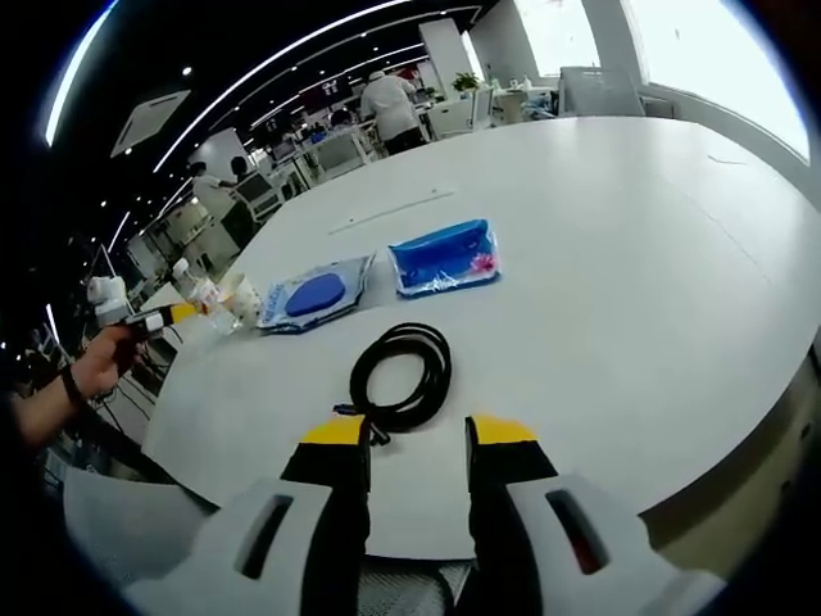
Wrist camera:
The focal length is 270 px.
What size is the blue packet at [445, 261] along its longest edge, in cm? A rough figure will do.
13 centimetres.

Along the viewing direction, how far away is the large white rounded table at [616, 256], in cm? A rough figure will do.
26 centimetres.

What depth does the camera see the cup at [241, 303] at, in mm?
393 millimetres.

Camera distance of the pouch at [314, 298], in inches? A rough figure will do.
15 inches.

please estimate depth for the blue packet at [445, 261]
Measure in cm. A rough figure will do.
34 centimetres.

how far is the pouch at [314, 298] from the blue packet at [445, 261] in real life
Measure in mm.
202 millimetres.

